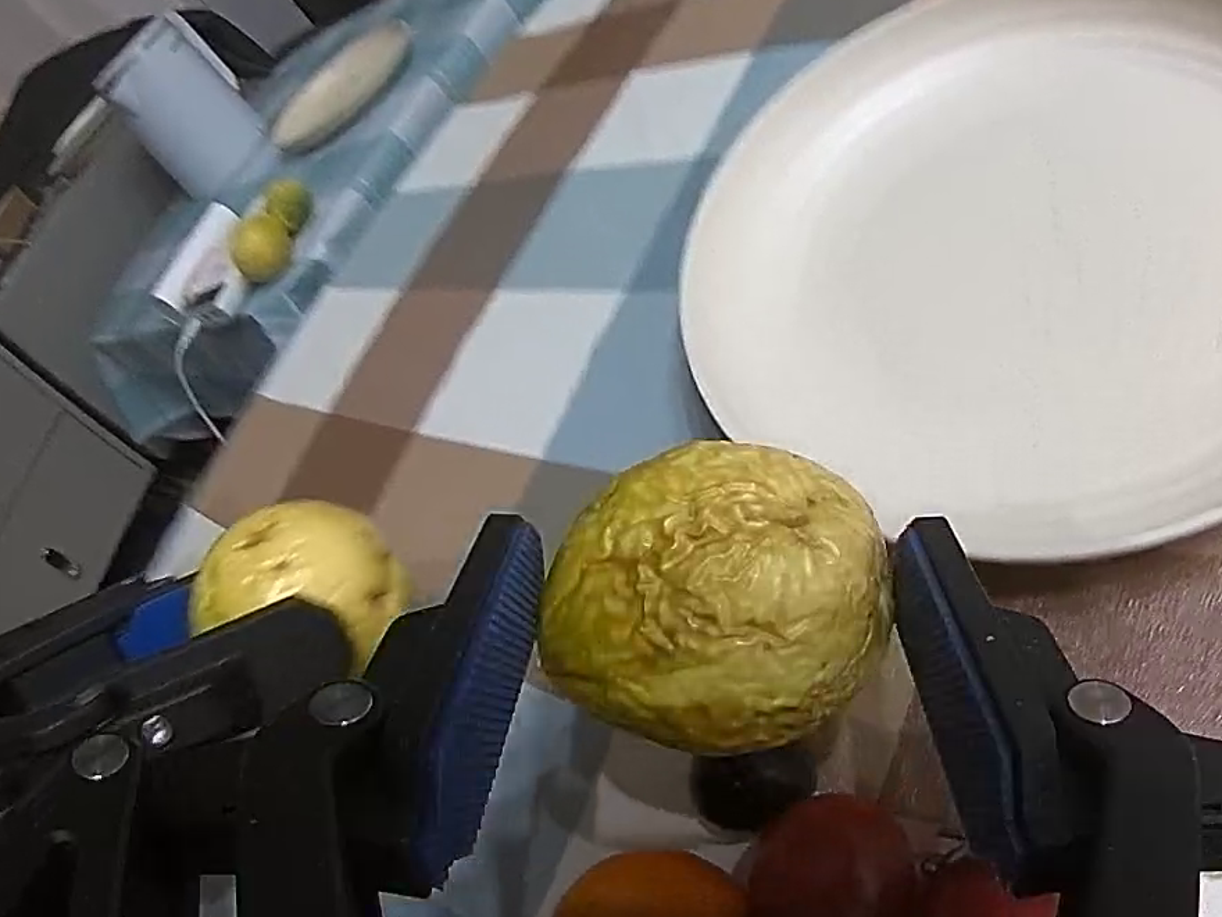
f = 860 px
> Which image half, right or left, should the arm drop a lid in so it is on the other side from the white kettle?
right
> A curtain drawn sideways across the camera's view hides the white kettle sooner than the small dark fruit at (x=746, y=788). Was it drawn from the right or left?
left
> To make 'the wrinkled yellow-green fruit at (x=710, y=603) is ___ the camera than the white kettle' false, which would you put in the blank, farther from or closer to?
farther from
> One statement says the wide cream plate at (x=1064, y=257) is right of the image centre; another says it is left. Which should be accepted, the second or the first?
the first
